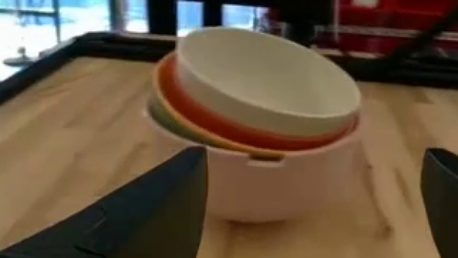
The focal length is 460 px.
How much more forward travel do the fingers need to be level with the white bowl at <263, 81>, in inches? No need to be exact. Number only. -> 12
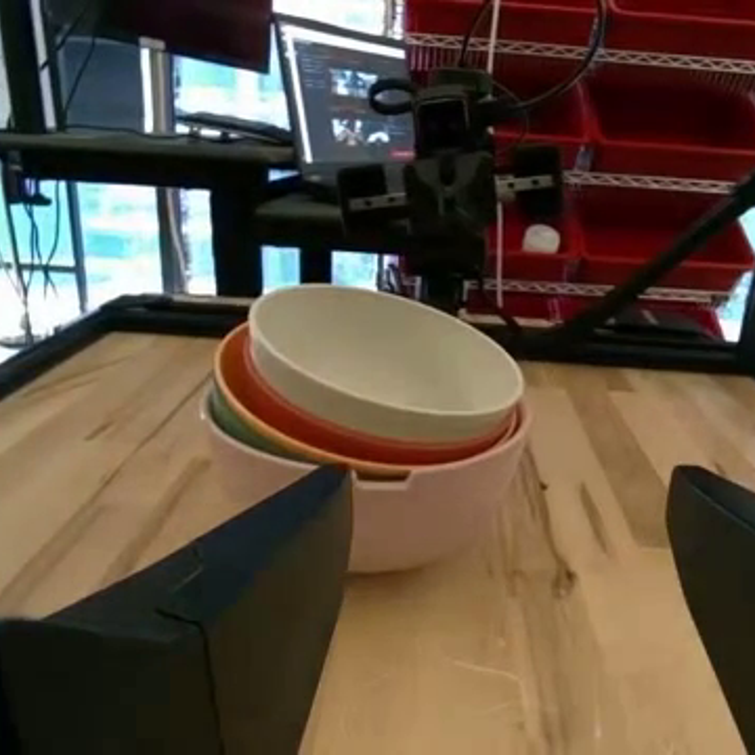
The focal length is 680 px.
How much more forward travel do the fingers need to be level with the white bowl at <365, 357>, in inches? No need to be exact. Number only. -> 12
